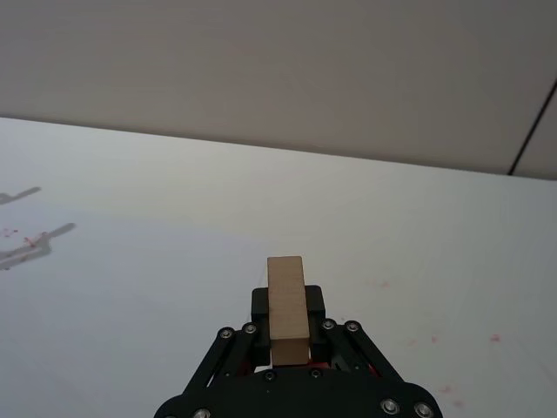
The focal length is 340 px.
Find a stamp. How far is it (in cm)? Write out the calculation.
Position in the image: (287, 297)
Opposite edges: (268, 312), (307, 309)
Apparent size = sqrt((307 - 268)**2 + (312 - 309)**2) = 39 px
True size ~ 1.7 cm
Distance = focal length * true size / apparent size = 340 * 1.7 / 39 = 14.8 cm
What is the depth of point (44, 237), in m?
0.306
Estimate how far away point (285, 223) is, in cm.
33.0
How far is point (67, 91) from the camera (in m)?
0.440
